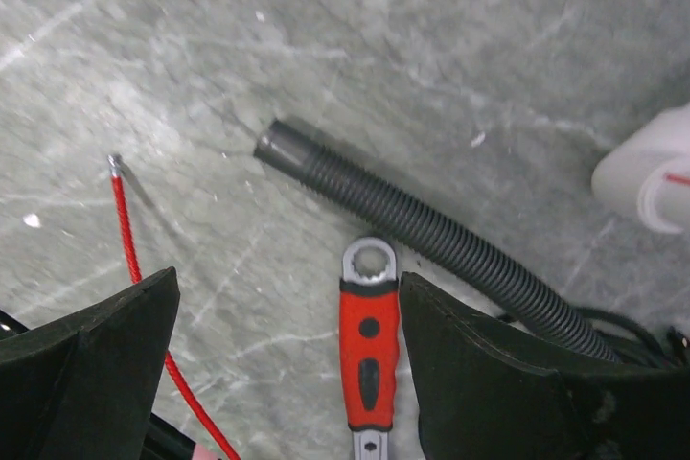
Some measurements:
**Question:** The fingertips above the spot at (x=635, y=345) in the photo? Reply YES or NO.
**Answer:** YES

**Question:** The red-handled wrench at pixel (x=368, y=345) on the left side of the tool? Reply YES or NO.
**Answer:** NO

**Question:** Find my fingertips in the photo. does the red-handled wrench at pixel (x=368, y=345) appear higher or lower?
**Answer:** Lower

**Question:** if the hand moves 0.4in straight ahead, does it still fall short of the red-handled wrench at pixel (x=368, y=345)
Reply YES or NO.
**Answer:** YES

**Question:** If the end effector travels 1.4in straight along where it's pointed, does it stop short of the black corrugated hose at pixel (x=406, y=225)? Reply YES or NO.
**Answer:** YES

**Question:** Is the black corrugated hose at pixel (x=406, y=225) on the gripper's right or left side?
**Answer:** Right

